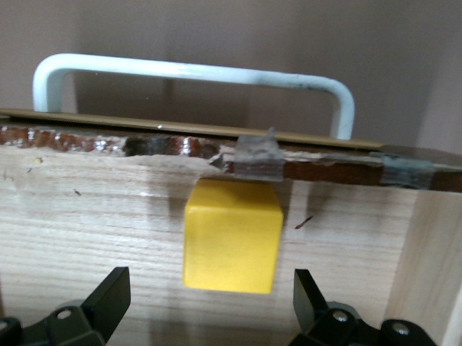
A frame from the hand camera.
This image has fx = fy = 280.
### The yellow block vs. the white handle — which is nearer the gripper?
The yellow block

